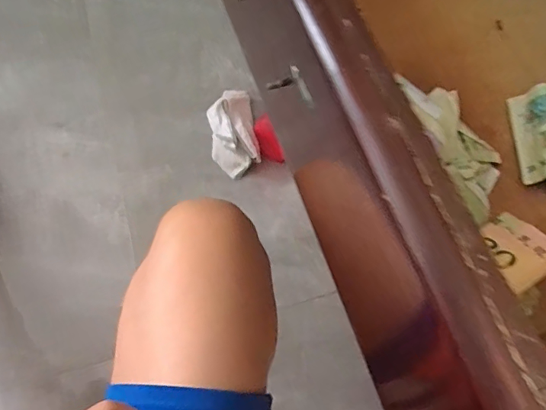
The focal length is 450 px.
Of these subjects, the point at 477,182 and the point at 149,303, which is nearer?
the point at 477,182

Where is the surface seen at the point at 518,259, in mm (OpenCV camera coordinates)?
(124, 27, 235)

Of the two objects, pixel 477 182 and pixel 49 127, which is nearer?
pixel 477 182

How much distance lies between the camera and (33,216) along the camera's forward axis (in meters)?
0.820

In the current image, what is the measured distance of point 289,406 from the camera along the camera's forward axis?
0.724 m

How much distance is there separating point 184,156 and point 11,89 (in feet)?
1.293

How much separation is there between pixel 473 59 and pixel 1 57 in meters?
0.984

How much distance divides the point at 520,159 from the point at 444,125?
0.171ft

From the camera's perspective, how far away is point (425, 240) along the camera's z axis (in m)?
0.150

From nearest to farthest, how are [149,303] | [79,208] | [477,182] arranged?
[477,182] → [149,303] → [79,208]

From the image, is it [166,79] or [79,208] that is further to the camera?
[166,79]

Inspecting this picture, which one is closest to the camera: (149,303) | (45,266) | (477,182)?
(477,182)

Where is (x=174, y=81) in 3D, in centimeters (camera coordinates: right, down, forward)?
(-21.3, -26.4, 92.9)

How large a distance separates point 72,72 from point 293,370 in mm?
740

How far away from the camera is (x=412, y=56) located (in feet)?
1.017

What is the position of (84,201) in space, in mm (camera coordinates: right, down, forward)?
(-356, -8, 820)

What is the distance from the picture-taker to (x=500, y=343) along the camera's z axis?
0.442 feet

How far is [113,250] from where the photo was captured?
0.774 m

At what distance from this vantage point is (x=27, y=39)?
3.118ft

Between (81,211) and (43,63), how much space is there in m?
0.361

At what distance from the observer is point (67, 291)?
0.753 m

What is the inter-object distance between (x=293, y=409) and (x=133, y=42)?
793mm

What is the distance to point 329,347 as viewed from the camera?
748 millimetres
